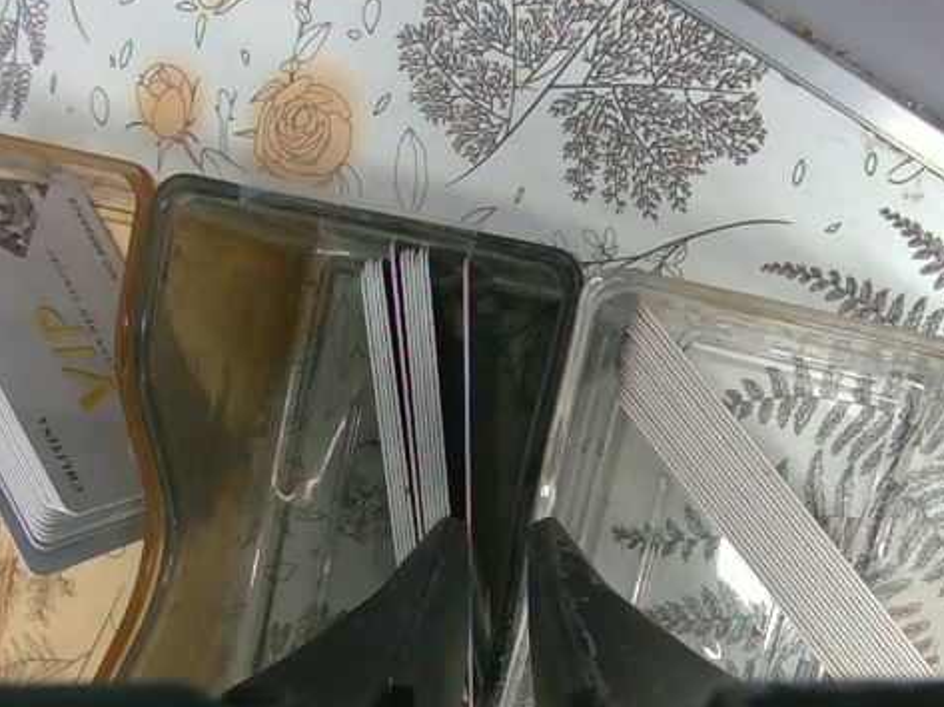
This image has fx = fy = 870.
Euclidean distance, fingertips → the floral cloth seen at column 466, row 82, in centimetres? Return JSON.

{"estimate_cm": 11.9}

